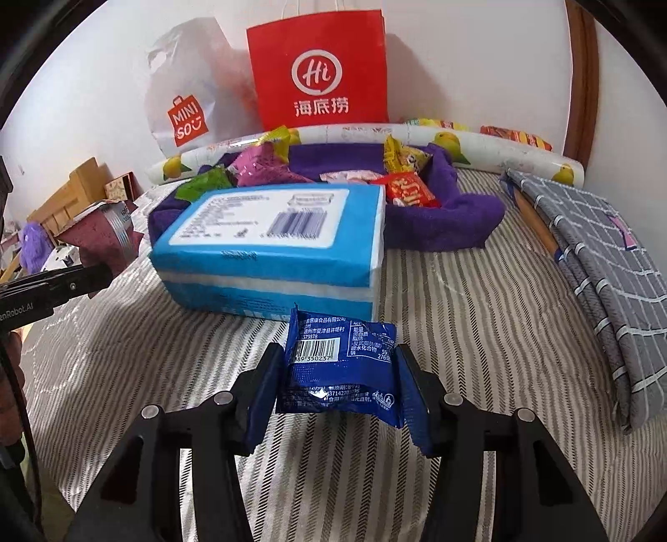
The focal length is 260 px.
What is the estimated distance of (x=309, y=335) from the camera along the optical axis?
11.4 centimetres

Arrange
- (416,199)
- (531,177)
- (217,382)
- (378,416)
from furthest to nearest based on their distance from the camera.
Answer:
(531,177), (416,199), (217,382), (378,416)

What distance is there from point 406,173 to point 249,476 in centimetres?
29.4

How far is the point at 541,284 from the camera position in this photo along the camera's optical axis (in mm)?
171

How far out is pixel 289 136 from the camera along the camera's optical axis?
25.4cm

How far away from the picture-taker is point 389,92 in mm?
410

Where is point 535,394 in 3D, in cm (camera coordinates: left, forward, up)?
(-11.8, 11.0, -6.7)

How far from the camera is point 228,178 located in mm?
236

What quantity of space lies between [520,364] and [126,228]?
0.289 metres

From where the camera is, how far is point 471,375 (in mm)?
127

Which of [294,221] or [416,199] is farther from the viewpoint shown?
[416,199]

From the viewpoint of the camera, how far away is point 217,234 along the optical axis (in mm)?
142

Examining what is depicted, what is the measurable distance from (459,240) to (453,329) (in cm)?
8.3

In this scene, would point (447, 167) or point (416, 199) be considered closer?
point (416, 199)

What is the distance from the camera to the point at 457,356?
13.7cm

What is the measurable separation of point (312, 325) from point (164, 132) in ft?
1.808

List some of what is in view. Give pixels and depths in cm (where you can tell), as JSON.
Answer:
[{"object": "small blue packet", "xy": [340, 375], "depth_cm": 9.6}, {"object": "blue tissue pack", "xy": [275, 234], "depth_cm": 13.4}, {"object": "folded grey checked cloth", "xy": [592, 250]}]

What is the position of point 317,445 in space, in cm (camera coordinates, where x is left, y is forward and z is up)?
(1.1, 10.8, -8.0)
